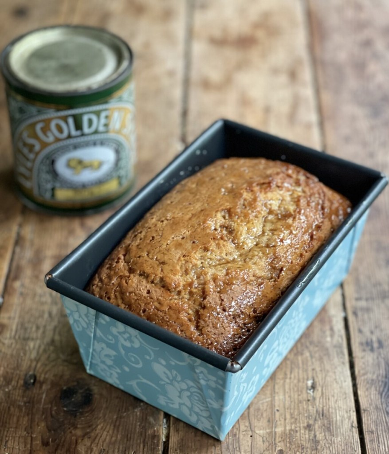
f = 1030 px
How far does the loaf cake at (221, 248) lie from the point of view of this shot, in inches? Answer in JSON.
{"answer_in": 21.6}
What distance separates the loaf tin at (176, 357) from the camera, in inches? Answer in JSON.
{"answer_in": 20.0}
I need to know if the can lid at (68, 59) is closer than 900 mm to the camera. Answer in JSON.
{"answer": true}
